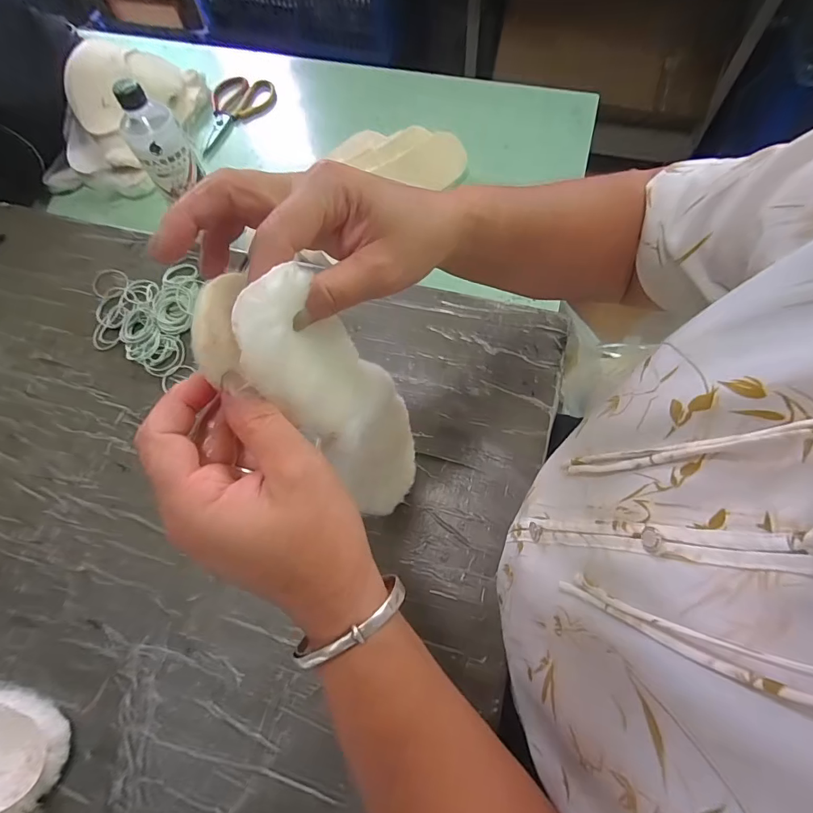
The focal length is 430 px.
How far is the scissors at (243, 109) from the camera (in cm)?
74.6
